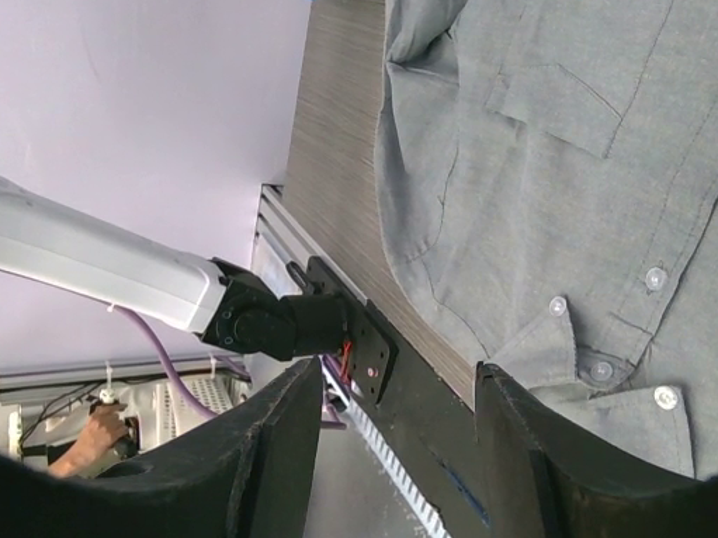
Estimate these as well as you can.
- left/right shift for the white button at (x=663, y=395) (centimeters; positive means right): 13
- required lateral move for the garment at (x=614, y=149): right
- depth to the white button at (x=663, y=395) (centimeters): 26
- end effector to the garment at (x=614, y=149) axial (centimeters): 17
